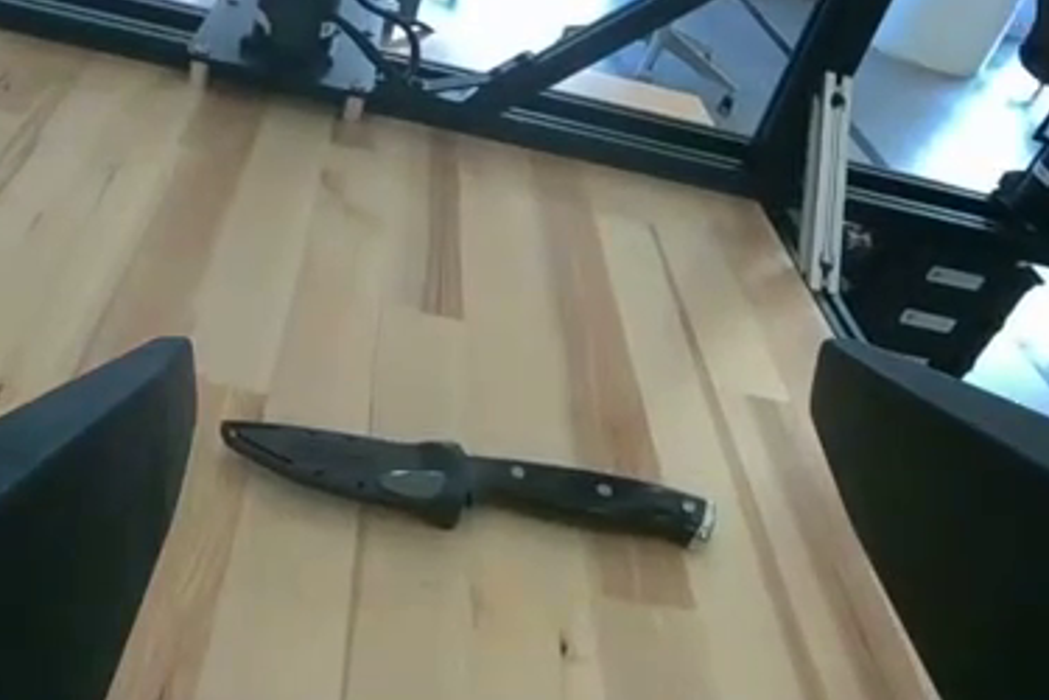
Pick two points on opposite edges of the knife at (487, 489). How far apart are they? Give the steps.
Real size ~ 18.6 cm
Edges: (254, 464), (713, 514)
Size in the image = sqrt((713 - 254)**2 + (514 - 464)**2) = 462 px
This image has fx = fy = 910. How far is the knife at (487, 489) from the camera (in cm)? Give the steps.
Depth = focal length * real size / size in the image = 910 * 18.6 / 462 = 36.6 cm
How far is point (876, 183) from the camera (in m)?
0.700
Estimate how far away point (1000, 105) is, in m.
3.668
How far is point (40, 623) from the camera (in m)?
0.073
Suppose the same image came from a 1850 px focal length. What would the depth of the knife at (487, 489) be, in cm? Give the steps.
Depth = focal length * real size / size in the image = 1850 * 18.6 / 462 = 74.5 cm
